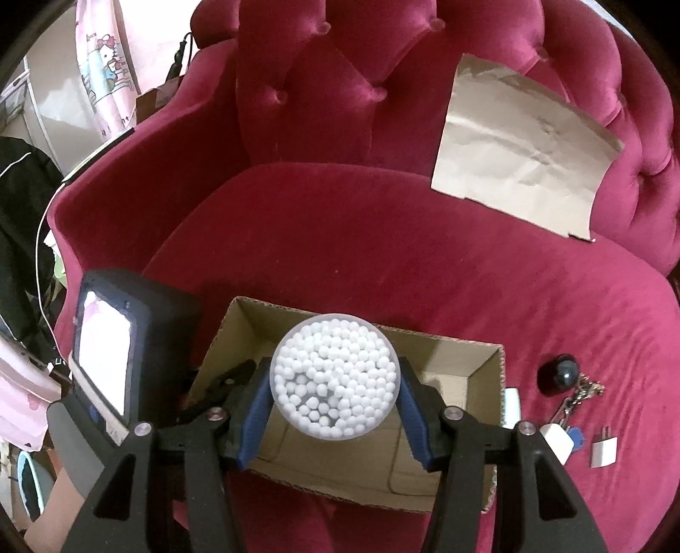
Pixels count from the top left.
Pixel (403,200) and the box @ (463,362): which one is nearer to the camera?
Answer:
The box @ (463,362).
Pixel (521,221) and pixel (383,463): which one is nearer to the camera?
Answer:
Pixel (383,463).
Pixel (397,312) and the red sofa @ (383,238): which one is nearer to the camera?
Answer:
Pixel (397,312).
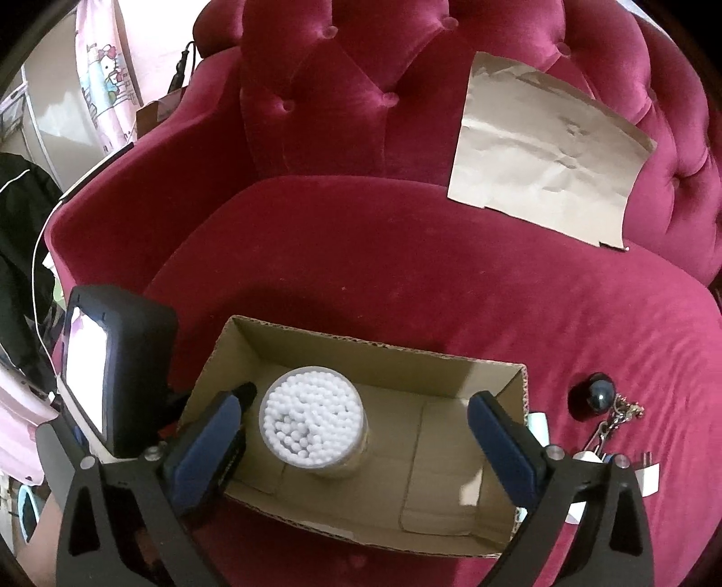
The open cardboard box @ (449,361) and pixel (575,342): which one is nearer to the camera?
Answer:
The open cardboard box @ (449,361).
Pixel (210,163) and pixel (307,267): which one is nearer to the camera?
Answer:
Pixel (307,267).
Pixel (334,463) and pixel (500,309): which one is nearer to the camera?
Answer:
Pixel (334,463).
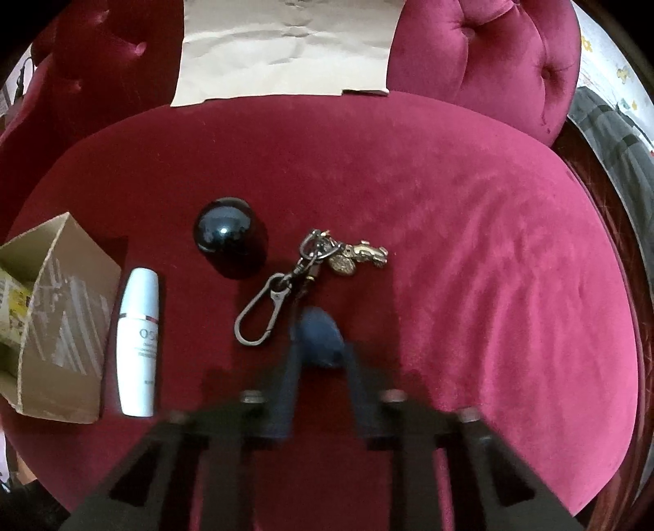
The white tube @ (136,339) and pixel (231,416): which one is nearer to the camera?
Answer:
Pixel (231,416).
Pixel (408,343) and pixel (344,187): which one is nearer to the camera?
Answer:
Pixel (408,343).
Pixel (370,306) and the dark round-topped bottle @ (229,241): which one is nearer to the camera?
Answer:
The dark round-topped bottle @ (229,241).
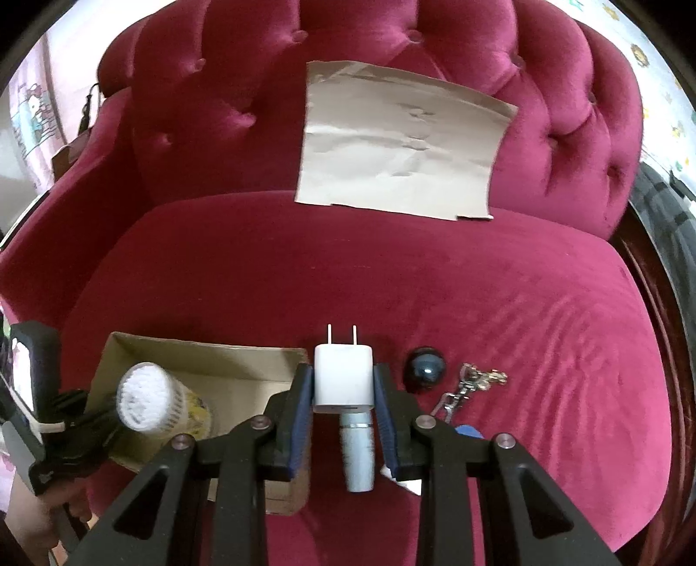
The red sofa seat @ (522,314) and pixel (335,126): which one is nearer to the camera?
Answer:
The red sofa seat @ (522,314).
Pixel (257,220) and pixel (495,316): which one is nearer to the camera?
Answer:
Pixel (495,316).
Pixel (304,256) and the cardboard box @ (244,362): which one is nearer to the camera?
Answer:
The cardboard box @ (244,362).
